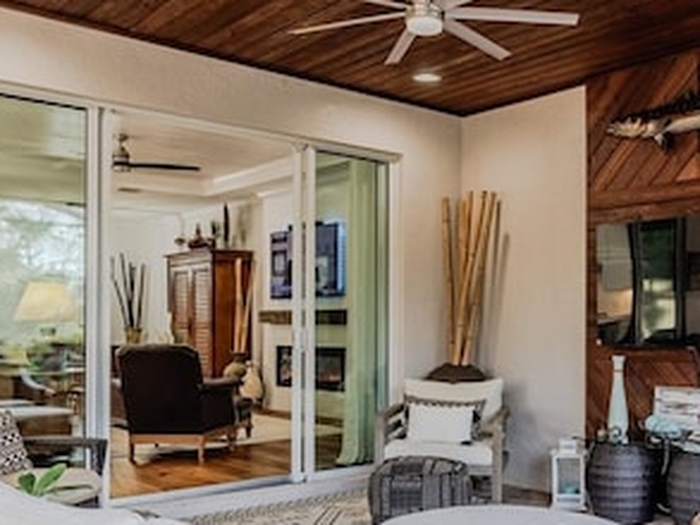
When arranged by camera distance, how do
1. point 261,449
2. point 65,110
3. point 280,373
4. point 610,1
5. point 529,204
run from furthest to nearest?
1. point 280,373
2. point 261,449
3. point 529,204
4. point 65,110
5. point 610,1

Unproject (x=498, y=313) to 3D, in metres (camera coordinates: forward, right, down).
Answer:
(6.14, 1.13, 0.39)

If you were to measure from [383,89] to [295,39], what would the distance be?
112cm

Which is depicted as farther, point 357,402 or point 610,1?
point 357,402

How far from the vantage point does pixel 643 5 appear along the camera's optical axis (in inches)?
167

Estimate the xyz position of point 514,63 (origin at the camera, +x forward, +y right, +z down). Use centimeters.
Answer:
(520, 105, -126)

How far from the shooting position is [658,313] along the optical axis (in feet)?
16.1

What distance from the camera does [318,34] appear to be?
4899 millimetres

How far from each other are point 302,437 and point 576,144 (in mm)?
2815

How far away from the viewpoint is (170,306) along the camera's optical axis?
10.7 meters

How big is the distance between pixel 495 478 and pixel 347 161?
8.50 ft

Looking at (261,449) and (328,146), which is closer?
(328,146)

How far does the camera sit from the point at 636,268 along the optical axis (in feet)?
16.6

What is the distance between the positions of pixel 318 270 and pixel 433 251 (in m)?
0.94

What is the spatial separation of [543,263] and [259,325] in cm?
452

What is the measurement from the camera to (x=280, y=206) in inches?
366

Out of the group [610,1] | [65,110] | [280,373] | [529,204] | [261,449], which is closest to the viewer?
[610,1]

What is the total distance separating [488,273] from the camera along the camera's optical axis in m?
6.22

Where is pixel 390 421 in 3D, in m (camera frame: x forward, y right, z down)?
(5.51, 0.28, 1.07)

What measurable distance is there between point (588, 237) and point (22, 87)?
3.50m

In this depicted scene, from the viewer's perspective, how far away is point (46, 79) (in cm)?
486

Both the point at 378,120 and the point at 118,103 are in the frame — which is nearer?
the point at 118,103

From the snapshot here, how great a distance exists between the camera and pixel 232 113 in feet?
18.1
